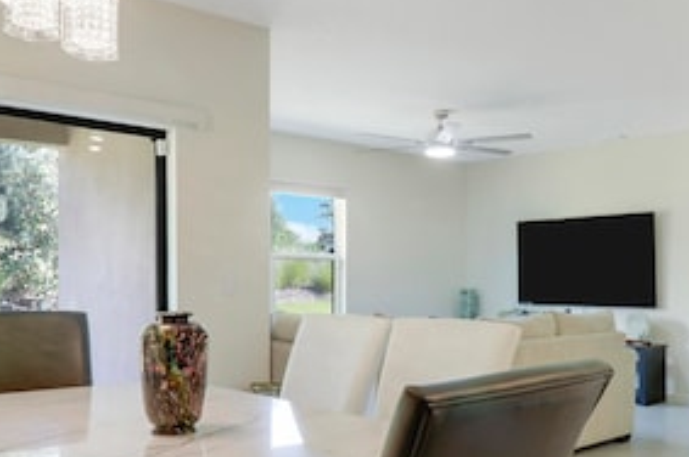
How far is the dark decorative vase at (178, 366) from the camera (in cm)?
173.0
